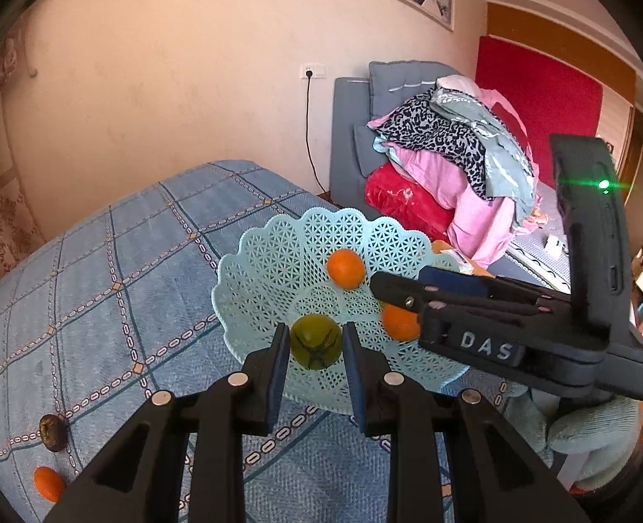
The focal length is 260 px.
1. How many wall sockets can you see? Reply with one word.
One
2. How far from the camera would you say the spot at (491,119) is in mm? Number only.
966
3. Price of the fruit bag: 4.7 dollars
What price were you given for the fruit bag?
4.7 dollars
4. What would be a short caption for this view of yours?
Robot grippers near a fruit basket
5. What is the distance between the camera and the basket seen at (268,265) in mm? Number only.
246
6. What's the camera's distance to the blue bed seen at (110,281) in mm? Number only.
251
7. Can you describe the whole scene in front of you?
A light teal openwork basket holding a few pieces of fruit sits on a denim-patterned bed cover, with more small fruit lying to its left. Black gripper jaws reach in from the bottom, and another black robot arm comes in from the right. Behind them, a pile of pink, patterned and grey-blue fabrics is heaped up near a plain, pale wall.
